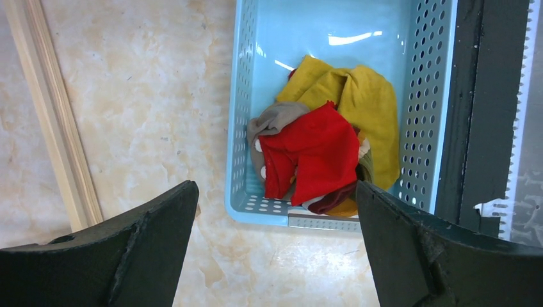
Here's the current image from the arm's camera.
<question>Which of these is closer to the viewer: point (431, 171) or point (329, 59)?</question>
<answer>point (431, 171)</answer>
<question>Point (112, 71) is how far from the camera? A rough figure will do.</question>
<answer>36 cm</answer>
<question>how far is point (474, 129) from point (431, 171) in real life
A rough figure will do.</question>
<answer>12 cm</answer>
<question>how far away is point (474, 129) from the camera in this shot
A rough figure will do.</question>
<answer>34 cm</answer>
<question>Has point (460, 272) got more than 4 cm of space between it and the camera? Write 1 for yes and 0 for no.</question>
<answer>1</answer>
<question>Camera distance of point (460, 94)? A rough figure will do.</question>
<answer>34 cm</answer>
